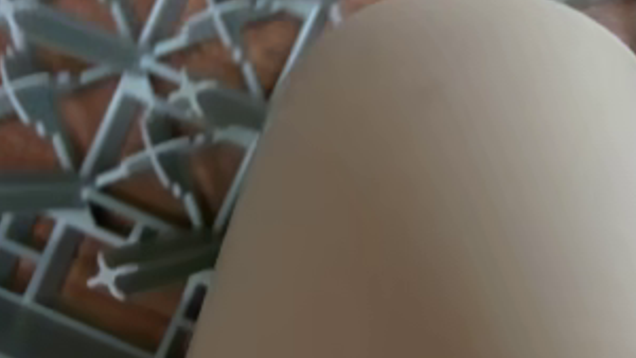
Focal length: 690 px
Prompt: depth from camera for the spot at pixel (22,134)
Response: 11.2 in.

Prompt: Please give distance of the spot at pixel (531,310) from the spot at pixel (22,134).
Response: 10.1 in.

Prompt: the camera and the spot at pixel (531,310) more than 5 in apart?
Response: No.

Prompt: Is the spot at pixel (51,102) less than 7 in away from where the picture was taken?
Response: No.

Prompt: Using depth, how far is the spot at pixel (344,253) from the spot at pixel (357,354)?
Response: 0.5 in.

